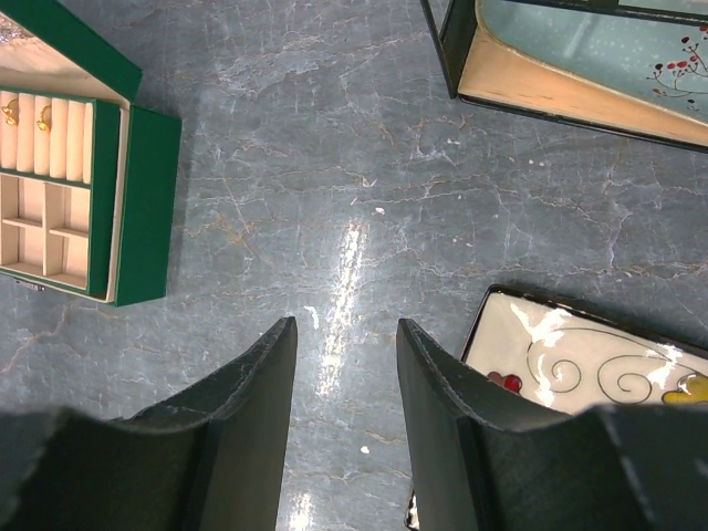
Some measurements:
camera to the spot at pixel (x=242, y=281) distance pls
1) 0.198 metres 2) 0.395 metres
2
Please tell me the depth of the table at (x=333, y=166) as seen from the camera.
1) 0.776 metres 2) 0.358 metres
2
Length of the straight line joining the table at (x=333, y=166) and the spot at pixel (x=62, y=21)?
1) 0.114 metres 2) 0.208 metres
2
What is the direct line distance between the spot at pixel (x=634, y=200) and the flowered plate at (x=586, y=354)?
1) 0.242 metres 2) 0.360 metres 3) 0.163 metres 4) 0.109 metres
4
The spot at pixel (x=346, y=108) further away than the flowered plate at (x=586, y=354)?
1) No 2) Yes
2
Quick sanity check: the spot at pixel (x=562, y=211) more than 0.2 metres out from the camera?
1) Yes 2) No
1
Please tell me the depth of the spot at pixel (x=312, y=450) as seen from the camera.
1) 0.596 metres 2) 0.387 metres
2
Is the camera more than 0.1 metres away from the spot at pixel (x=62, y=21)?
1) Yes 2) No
1
